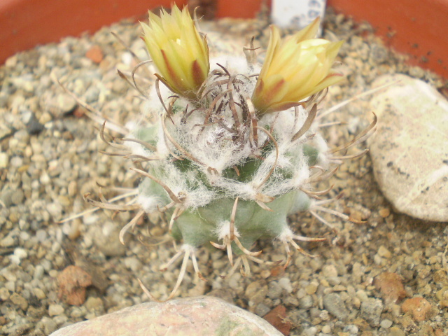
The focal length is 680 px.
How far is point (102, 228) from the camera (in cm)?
17.3
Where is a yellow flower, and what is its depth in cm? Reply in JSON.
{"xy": [295, 69], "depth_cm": 11.3}
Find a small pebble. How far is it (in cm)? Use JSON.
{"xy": [335, 306], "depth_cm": 15.9}
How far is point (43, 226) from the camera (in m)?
0.173
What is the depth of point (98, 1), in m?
0.207
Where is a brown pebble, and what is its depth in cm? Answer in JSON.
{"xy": [73, 285], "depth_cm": 16.1}
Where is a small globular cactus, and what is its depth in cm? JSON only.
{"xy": [231, 141], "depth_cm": 12.7}
